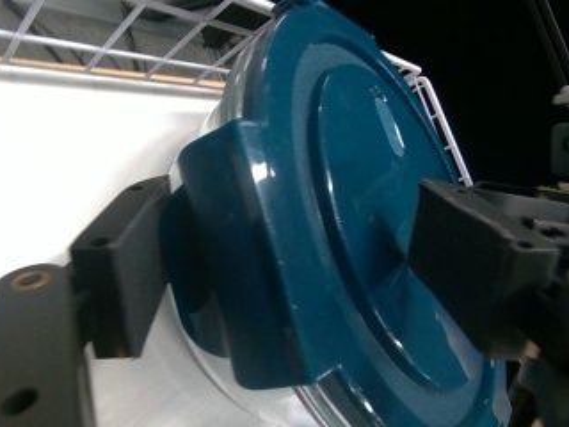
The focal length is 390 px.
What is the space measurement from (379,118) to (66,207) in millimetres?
100

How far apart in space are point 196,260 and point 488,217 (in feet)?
0.195

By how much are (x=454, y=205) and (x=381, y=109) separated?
0.050 metres

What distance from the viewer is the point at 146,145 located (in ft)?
0.465

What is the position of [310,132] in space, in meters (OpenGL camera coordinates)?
(0.006, 0.018, -0.084)

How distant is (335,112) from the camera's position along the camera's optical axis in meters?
0.094

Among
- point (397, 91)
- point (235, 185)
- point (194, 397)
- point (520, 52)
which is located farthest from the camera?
point (520, 52)

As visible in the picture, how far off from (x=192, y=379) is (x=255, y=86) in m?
0.094

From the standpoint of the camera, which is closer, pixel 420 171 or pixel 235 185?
pixel 235 185

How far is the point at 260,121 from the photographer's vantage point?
0.070 m

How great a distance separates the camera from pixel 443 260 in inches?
3.59

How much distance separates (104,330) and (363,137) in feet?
0.249

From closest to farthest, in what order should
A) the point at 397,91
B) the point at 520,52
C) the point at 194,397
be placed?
1. the point at 194,397
2. the point at 397,91
3. the point at 520,52

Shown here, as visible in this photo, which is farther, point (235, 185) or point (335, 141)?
point (335, 141)

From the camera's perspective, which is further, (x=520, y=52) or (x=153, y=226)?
(x=520, y=52)

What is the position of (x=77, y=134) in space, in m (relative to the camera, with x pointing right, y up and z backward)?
(-0.069, 0.026, -0.124)

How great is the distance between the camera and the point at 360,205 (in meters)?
0.089

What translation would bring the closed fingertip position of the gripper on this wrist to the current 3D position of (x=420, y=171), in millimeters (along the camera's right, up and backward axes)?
(44, 22, -28)

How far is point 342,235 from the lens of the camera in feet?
0.254

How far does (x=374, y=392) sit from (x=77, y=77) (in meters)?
0.128

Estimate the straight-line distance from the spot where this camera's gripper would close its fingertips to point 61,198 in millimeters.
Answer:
74

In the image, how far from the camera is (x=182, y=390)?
0.122m

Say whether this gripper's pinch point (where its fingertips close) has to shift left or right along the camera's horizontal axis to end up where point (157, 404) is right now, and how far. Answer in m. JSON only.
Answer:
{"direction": "left", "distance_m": 0.043}

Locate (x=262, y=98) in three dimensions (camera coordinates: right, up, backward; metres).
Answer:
(-0.004, 0.022, -0.074)

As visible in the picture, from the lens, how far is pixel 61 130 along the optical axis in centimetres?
12.0

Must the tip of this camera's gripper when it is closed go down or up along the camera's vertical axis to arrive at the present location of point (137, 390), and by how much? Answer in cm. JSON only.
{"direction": "down", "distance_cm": 4.3}

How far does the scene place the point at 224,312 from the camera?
0.066 m
